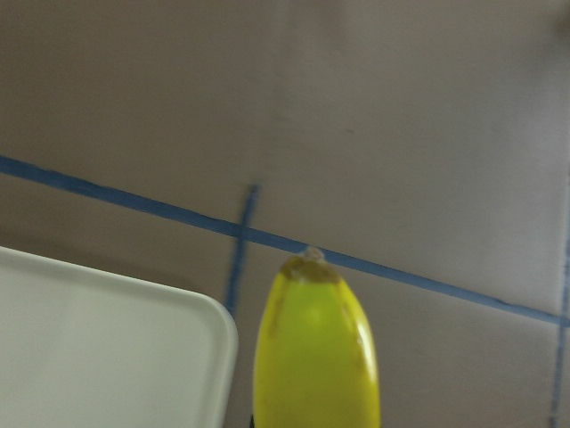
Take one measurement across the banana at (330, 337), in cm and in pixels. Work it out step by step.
Actual span ≈ 3.3 cm
Endpoints: (257, 337), (371, 337)
Span in the image = 371 − 257 = 114 px
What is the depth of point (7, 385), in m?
0.24
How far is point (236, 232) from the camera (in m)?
0.31
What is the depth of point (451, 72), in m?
0.41
